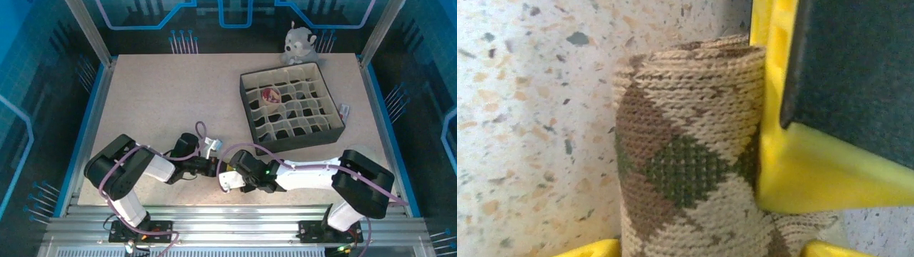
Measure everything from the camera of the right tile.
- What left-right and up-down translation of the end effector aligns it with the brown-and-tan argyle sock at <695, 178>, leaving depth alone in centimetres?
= left 0.3, up 3.7
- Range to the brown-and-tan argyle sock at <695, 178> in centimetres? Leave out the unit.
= 6.4
